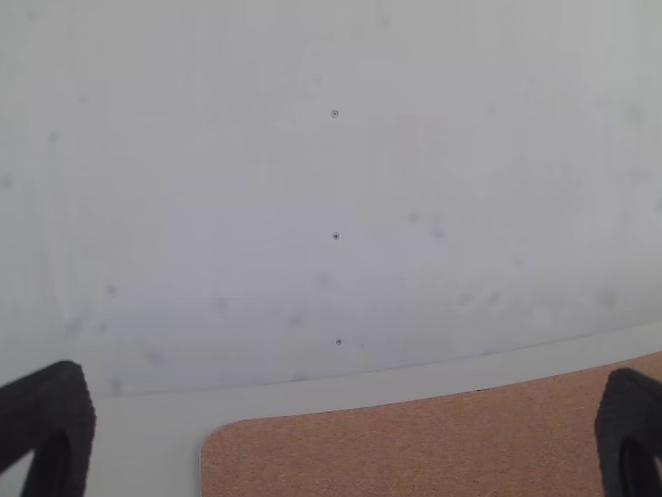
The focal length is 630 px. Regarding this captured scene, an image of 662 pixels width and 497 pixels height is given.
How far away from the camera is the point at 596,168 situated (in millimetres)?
769

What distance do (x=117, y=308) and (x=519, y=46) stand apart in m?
0.588

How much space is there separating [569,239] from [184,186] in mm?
507

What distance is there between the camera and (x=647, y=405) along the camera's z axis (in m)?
0.075

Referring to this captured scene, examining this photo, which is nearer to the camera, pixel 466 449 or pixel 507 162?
pixel 466 449

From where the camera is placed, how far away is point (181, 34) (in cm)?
63.0

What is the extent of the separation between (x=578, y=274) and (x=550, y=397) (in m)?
0.416

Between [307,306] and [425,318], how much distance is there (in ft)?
0.522

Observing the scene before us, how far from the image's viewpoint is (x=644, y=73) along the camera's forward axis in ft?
2.371

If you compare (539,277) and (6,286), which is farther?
(539,277)

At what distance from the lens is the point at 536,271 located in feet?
2.686

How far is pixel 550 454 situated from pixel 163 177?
0.505 meters

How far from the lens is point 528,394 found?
46.9 cm

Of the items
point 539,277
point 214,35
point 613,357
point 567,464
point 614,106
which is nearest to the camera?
point 567,464

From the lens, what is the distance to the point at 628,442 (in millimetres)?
79

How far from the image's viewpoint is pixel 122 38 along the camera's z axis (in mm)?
619

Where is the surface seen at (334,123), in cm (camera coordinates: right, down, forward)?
(0.3, -14.0, 69.7)

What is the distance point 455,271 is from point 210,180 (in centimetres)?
33.0

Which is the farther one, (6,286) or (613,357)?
(6,286)

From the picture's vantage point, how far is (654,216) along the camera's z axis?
814 mm

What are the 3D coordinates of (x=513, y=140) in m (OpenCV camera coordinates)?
(0.223, -0.133, 0.737)

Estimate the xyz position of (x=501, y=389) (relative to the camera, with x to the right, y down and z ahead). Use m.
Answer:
(0.137, 0.113, 0.479)

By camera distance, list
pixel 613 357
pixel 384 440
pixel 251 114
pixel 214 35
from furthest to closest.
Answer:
pixel 251 114 → pixel 214 35 → pixel 613 357 → pixel 384 440
